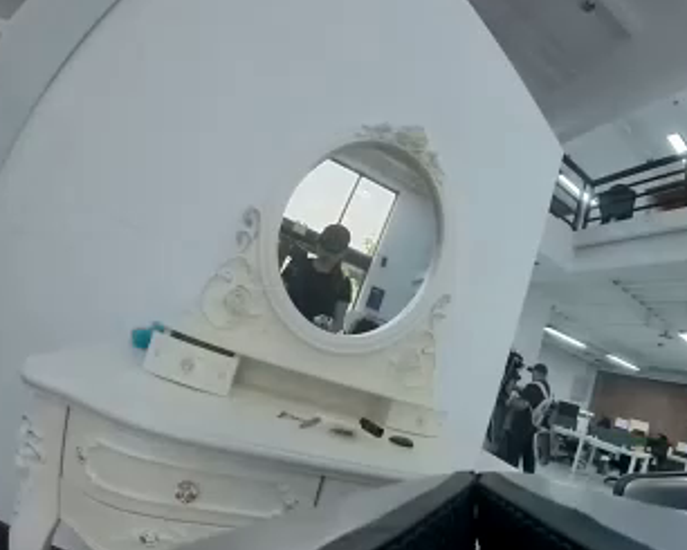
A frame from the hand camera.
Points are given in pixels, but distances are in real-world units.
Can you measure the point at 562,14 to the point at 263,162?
approximately 170.2 inches
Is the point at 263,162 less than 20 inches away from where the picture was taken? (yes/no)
no
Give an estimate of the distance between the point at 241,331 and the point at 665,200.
approximately 155.7 inches
